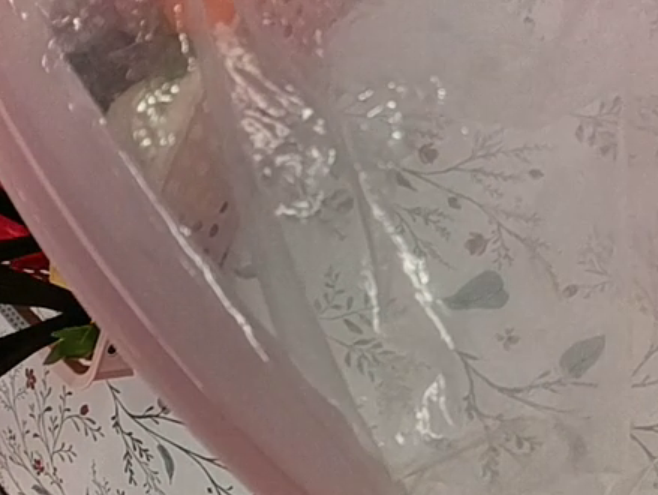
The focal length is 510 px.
the surface at <402, 216> or the surface at <0, 351> in front	The surface at <0, 351>
the surface at <469, 441> or the surface at <385, 47> in front	The surface at <469, 441>
the surface at <580, 29>–the surface at <469, 441> distance	22.8 cm
distance from camera to the surface at <628, 96>	22.5 cm
